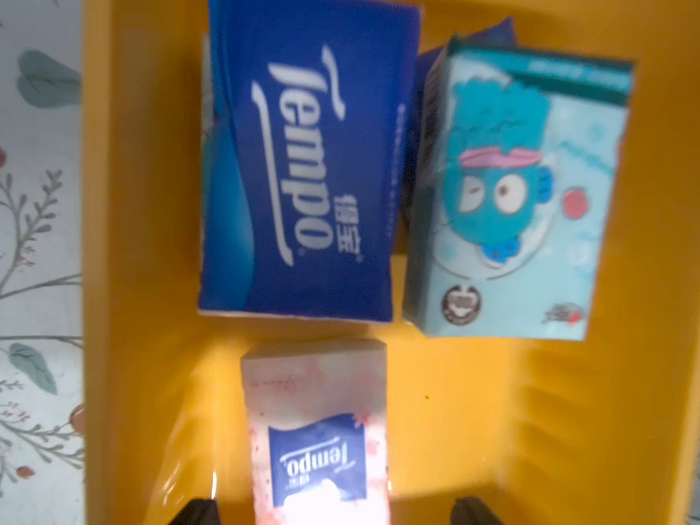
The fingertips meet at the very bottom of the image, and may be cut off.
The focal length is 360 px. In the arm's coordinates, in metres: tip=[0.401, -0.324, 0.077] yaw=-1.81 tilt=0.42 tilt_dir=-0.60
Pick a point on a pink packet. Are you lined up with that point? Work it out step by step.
Pink packet: at (313, 387)
Where the gripper would land: (317, 466)
Offset right in the image ≈ -0.001 m
Offset up in the image ≈ 0.025 m
Image right, in the arm's axes = (cos(yaw), sin(yaw)) = (cos(-1.81), sin(-1.81)) = (-0.237, -0.972)
Image up, in the arm's axes = (-sin(yaw), cos(yaw)) = (0.972, -0.237)
Move = offset right * image right + offset up * image up = -0.001 * (-0.237, -0.972) + 0.025 * (0.972, -0.237) = (0.025, -0.005) m
Target = tip + move = (0.401, -0.324) + (0.025, -0.005) = (0.426, -0.329) m
Length of the move = sqrt(0.025^2 + (-0.005)^2) = 0.025 m
Lined up (within 0.02 m)? 0.025 >= 0.02, so no
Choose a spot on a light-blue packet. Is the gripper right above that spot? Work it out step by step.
Light-blue packet: at (526, 114)
Where the gripper would land: (317, 466)
Offset right in the image ≈ 0.050 m
Offset up in the image ≈ 0.098 m
Image right, in the arm's axes = (cos(yaw), sin(yaw)) = (cos(-1.81), sin(-1.81)) = (-0.237, -0.972)
Image up, in the arm's axes = (-sin(yaw), cos(yaw)) = (0.972, -0.237)
Move = offset right * image right + offset up * image up = 0.050 * (-0.237, -0.972) + 0.098 * (0.972, -0.237) = (0.083, -0.072) m
Target = tip + move = (0.401, -0.324) + (0.083, -0.072) = (0.484, -0.396) m
Length of the move = sqrt(0.083^2 + (-0.072)^2) = 0.110 m
Lined up (within 0.02 m)? 0.110 >= 0.02, so no
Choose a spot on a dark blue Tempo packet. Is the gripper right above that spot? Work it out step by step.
Dark blue Tempo packet: at (313, 58)
Where the gripper would land: (317, 466)
Offset right in the image ≈ -0.004 m
Offset up in the image ≈ 0.106 m
Image right, in the arm's axes = (cos(yaw), sin(yaw)) = (cos(-1.81), sin(-1.81)) = (-0.237, -0.972)
Image up, in the arm's axes = (-sin(yaw), cos(yaw)) = (0.972, -0.237)
Move = offset right * image right + offset up * image up = -0.004 * (-0.237, -0.972) + 0.106 * (0.972, -0.237) = (0.104, -0.021) m
Target = tip + move = (0.401, -0.324) + (0.104, -0.021) = (0.505, -0.345) m
Length of the move = sqrt(0.104^2 + (-0.021)^2) = 0.106 m
Lined up (within 0.02 m)? 0.106 >= 0.02, so no
